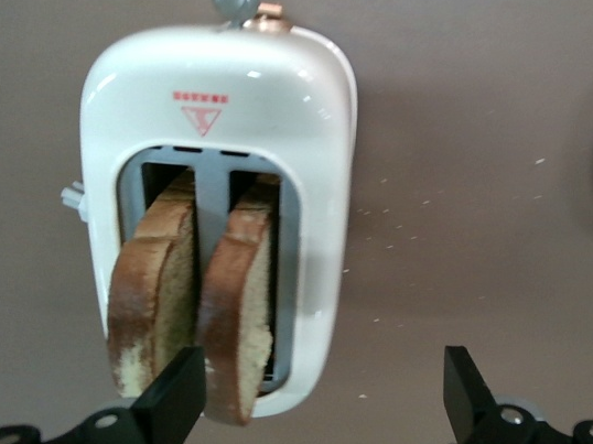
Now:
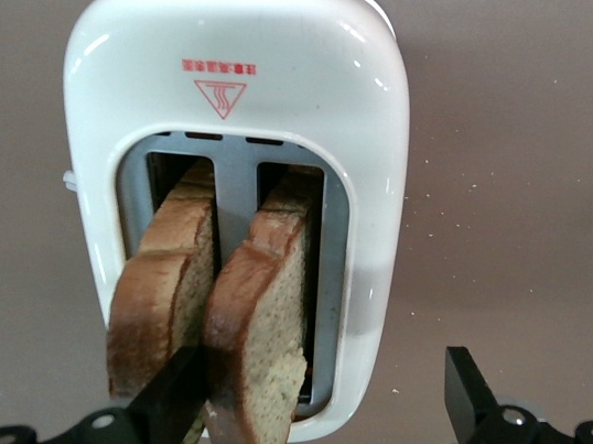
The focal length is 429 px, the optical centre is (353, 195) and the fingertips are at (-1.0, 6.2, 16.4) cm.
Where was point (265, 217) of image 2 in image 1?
[239, 214]
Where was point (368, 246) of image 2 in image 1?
[318, 237]
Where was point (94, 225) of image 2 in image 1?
[97, 221]
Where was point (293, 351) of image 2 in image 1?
[261, 327]
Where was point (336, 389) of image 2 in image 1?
[295, 364]
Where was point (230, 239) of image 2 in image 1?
[207, 233]
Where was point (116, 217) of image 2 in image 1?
[115, 214]
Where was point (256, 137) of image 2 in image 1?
[228, 150]
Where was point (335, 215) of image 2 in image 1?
[290, 213]
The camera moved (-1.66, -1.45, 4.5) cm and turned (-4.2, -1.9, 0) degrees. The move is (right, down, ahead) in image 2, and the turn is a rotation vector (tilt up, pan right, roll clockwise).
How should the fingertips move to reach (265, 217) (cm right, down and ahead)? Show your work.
Same point in image 1: (239, 214)
Lens distortion: small
Without the rotation = (239, 214) rotated by (4.2, 1.9, 0) degrees = (254, 183)
Disparity in y = 183 - 217 = -34 px
Pixels from centre = 183 - 195 = -12 px
Depth = (focal length × move down - pixels from centre × move ahead) / disparity = (429 × (-1.45) - (-12) × 4.5) / (-34) = (-622.05 - (-54)) / (-34) = -568.05 / (-34) = 16.7 cm
Right of the camera = (x - centre x) × depth / focal length = (265 - 353) × 16.7 / 429 = -3.4 cm
Down from the camera = (y - centre y) × depth / focal length = (217 - 195) × 16.7 / 429 = 0.9 cm
Offset = (right, down, depth) - fingertips = (-3.4, 0.9, 16.7) - (-1.0, 6.2, 16.4) = (-2.4, -5.3, 0.3) cm
If I closed now, would that point be between the fingertips? no
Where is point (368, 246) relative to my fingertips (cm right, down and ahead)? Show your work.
Same point in image 1: (318, 237)
Lens distortion: small
Without the rotation = (318, 237) rotated by (4.2, 1.9, 0) degrees = (332, 205)
Disparity in y = 205 - 246 = -41 px
Pixels from centre = 205 - 195 = 10 px
Depth = (focal length × move down - pixels from centre × move ahead) / disparity = (429 × (-1.45) - 10 × 4.5) / (-41) = (-622.05 - 45) / (-41) = -667.05 / (-41) = 16.3 cm
Right of the camera = (x - centre x) × depth / focal length = (368 - 353) × 16.3 / 429 = 0.6 cm
Down from the camera = (y - centre y) × depth / focal length = (246 - 195) × 16.3 / 429 = 1.9 cm
Offset = (right, down, depth) - fingertips = (0.6, 1.9, 16.3) - (-1.0, 6.2, 16.4) = (1.6, -4.3, -0.1) cm
If I closed now, would that point be between the fingertips? no
